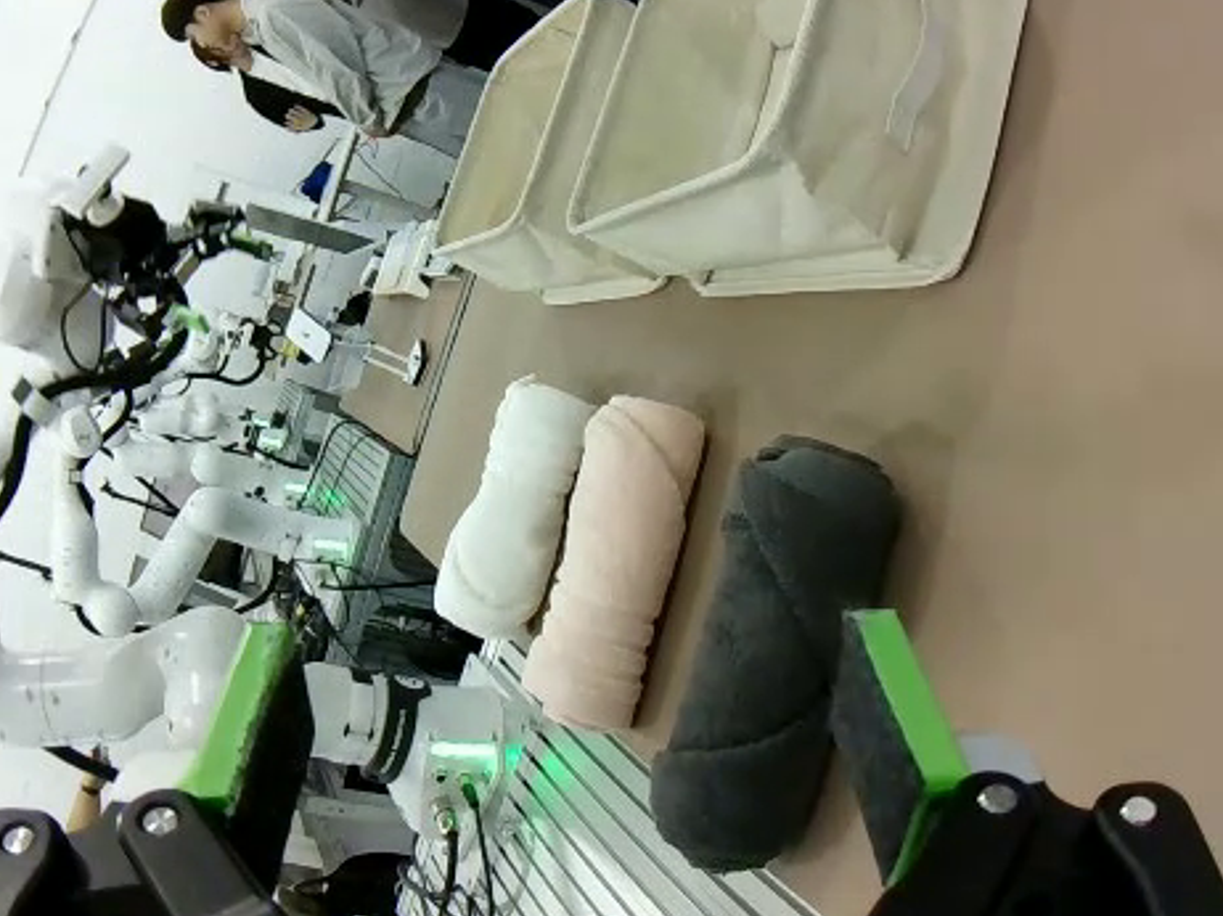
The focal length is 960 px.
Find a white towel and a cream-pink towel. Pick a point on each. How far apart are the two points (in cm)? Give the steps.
White towel: at (506, 501), depth ≈ 75.7 cm
Cream-pink towel: at (615, 557), depth ≈ 59.3 cm
Offset in the image plane ≈ 8.3 cm
Depth offset = 75.7 − 59.3 = 16.4 cm
Straight-line distance = √(offset in the image plane² + depth offset²) = √(8.3² + 16.4²) = 18.4 cm
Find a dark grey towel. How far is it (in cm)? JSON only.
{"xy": [776, 636], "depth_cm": 41.7}
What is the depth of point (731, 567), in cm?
44.6
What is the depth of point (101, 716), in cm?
88.5
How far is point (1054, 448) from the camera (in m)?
0.379
